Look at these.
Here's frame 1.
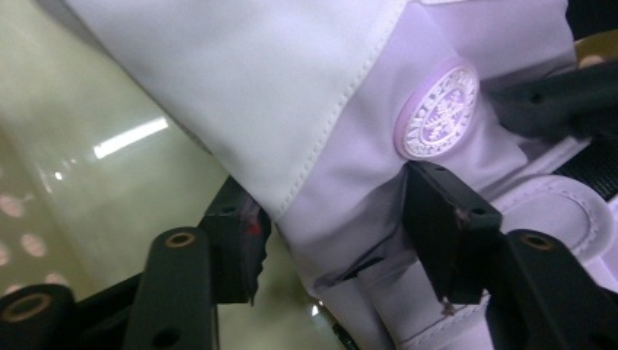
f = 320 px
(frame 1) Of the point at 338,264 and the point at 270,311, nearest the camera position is the point at 338,264.
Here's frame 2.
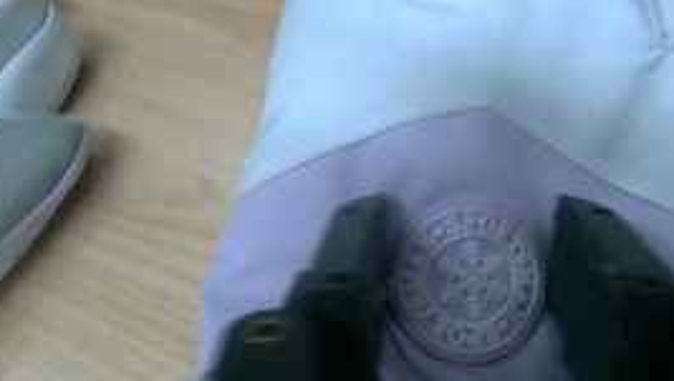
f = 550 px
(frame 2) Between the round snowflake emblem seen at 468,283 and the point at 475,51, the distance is 5.0 centimeters.
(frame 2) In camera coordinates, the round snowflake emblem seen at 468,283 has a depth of 8.7 centimeters.
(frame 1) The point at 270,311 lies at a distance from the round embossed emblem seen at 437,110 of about 10.1 centimeters.
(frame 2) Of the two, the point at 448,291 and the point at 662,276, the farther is the point at 448,291.
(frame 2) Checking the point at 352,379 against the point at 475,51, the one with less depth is the point at 352,379.
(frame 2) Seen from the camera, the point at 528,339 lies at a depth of 8.5 centimeters.
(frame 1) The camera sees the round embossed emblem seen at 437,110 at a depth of 8.0 centimeters.
